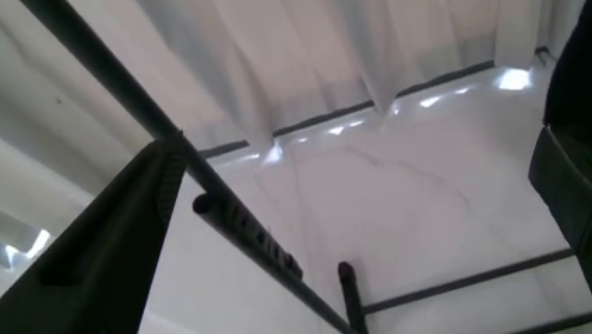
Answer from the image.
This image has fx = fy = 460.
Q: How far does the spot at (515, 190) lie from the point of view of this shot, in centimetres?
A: 111.9
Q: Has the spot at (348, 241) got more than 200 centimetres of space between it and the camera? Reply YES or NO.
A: NO.
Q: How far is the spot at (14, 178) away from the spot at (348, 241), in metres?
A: 0.983
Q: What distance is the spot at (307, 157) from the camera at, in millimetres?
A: 1392
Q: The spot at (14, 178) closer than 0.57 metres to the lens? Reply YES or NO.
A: NO.
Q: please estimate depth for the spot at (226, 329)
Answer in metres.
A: 1.187
